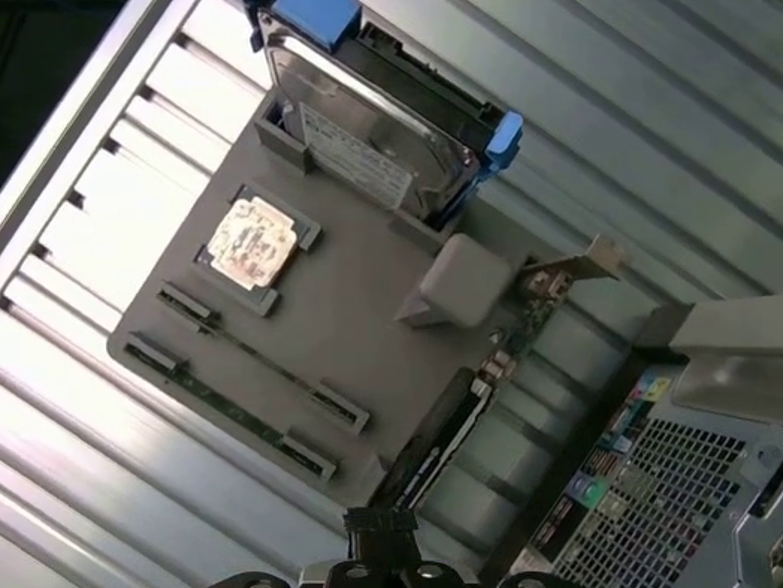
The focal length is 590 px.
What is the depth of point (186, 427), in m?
0.368
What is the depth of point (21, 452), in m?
0.367
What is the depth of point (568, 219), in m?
0.373
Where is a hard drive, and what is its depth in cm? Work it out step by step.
Location: (380, 123)
Edges: (254, 25), (479, 183)
Span in pixels = sqrt((479 - 254)**2 + (183 - 25)**2) = 275 px
Real span ~ 10.9 cm
Distance = focal length * real span / span in pixels = 590 * 10.9 / 275 = 23.4 cm
